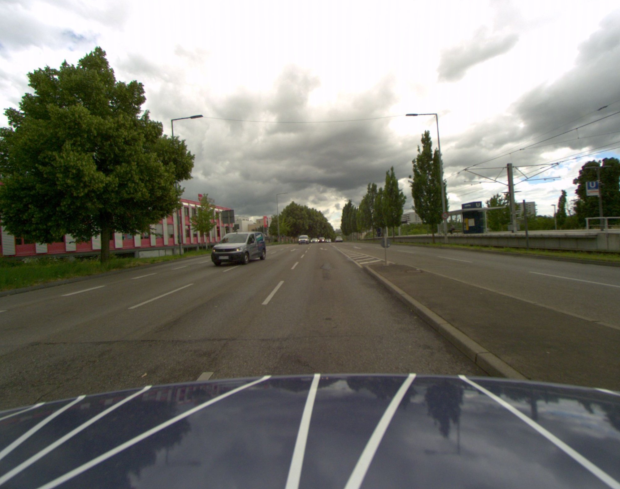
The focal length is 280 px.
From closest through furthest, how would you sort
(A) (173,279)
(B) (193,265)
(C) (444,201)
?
(A) (173,279) → (B) (193,265) → (C) (444,201)

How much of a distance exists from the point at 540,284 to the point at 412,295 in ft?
14.4

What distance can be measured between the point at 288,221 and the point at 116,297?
220ft

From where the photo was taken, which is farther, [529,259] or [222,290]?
[529,259]

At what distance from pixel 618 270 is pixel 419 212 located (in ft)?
55.7

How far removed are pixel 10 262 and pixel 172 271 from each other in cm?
2305

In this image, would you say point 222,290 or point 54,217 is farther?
point 54,217

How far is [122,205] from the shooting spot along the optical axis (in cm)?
1532

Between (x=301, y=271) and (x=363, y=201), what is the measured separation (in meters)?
43.6

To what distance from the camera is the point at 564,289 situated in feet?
23.3

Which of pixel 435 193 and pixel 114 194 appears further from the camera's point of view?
pixel 435 193

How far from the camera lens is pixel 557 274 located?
9092 mm

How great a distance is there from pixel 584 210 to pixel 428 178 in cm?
3251

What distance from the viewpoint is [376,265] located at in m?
13.2

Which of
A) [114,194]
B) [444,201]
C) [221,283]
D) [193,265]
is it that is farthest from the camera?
[444,201]

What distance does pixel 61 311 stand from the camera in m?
7.01

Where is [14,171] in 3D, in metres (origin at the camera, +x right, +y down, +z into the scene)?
(-14.99, -3.74, 14.70)

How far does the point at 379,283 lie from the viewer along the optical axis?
825cm

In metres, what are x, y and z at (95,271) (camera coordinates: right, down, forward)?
(-10.40, 1.32, 14.15)

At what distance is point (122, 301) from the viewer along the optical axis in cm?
788

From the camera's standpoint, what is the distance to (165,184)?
16.5 meters

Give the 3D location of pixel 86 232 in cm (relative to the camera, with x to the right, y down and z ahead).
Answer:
(-1255, -68, 1626)

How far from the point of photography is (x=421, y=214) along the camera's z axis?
25459 mm
